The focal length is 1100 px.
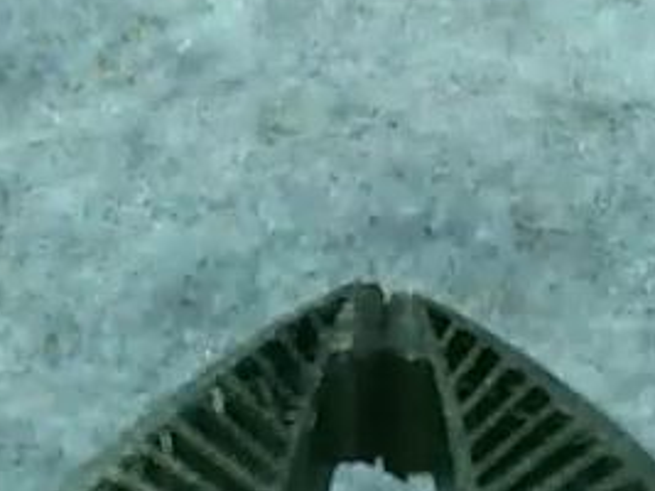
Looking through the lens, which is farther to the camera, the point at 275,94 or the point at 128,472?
the point at 275,94

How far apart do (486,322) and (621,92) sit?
42mm

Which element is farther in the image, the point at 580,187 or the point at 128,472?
the point at 580,187

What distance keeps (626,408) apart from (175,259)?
7.1 centimetres

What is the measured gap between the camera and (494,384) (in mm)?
111

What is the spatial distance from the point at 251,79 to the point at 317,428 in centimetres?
8.2

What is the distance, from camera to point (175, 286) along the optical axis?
0.567 feet

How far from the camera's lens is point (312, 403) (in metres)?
0.111

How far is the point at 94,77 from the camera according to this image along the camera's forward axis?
18.6cm

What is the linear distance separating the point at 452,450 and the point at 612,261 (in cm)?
6.7

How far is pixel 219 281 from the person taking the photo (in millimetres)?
172

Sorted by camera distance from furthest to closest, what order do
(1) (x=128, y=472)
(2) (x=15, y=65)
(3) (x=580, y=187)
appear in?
(2) (x=15, y=65) > (3) (x=580, y=187) > (1) (x=128, y=472)

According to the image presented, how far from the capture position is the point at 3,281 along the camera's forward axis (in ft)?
0.588

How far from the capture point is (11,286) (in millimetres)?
179

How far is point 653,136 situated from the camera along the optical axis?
16.4 cm

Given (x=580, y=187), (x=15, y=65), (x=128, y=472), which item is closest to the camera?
(x=128, y=472)

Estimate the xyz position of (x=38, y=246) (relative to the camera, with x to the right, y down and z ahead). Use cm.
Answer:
(-4.4, 0.0, 17.9)

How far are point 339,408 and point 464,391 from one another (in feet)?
0.043

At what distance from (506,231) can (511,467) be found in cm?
6.8

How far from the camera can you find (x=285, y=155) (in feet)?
0.573

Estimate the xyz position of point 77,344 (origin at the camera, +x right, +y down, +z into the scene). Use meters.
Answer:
(-0.037, 0.014, 0.174)

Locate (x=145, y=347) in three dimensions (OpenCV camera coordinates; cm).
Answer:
(-2.7, 1.5, 17.1)

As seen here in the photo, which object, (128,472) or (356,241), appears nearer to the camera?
(128,472)
